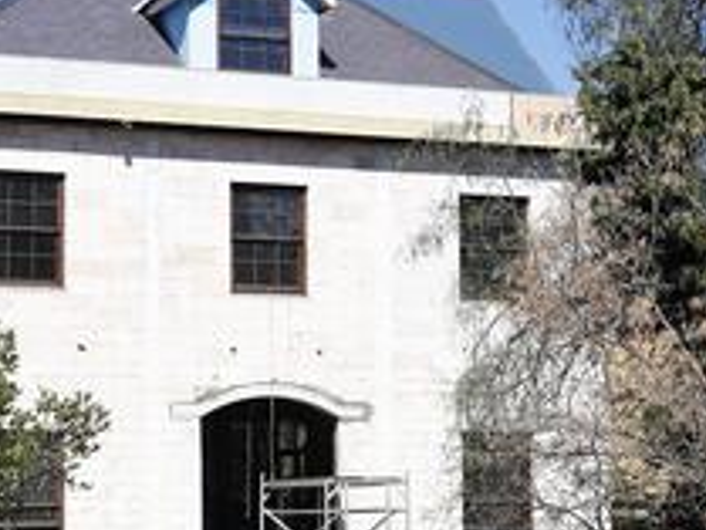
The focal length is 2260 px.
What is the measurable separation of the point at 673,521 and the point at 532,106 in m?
12.8

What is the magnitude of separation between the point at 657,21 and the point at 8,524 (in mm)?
10687

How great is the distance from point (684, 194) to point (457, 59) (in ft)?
52.9

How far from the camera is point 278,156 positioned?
3404cm

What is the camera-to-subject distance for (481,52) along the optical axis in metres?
41.5

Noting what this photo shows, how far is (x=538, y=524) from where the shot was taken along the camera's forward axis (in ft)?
87.0

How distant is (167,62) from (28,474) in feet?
66.2

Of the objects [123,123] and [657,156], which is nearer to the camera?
[657,156]

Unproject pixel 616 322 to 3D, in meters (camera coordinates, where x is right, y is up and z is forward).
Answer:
(2.58, -0.56, 22.02)

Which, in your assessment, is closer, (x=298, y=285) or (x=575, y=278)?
(x=575, y=278)

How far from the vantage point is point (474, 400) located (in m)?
29.3

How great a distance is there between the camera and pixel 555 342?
76.0 ft

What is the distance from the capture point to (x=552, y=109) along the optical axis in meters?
33.8

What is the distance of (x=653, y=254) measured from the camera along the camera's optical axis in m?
22.5

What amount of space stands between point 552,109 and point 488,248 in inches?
114

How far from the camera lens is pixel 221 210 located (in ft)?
111

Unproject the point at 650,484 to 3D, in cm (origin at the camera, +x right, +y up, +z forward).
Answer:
(282, -208, 2132)

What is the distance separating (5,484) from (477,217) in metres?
18.4

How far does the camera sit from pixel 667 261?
22.5 meters

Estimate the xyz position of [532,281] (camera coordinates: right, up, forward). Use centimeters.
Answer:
(179, -17, 2249)
